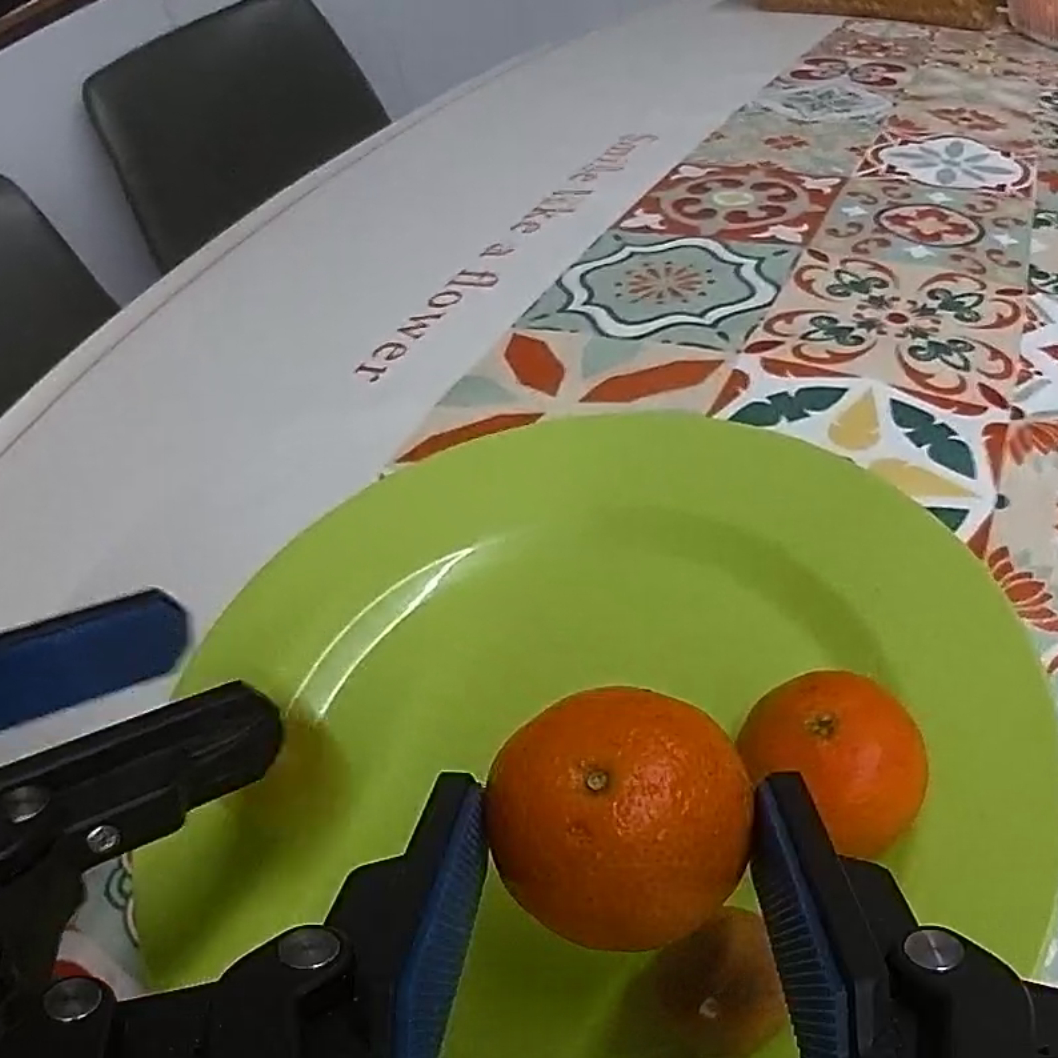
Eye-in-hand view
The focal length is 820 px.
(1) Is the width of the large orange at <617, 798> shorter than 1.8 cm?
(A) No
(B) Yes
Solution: A
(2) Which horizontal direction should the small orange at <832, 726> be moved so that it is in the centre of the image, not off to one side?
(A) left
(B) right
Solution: A
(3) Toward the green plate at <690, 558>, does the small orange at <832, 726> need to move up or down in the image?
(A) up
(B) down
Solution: A
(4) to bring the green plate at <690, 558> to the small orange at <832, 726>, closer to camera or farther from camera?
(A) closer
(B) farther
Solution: A
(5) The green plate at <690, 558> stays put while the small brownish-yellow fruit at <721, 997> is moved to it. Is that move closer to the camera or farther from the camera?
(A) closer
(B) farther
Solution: B
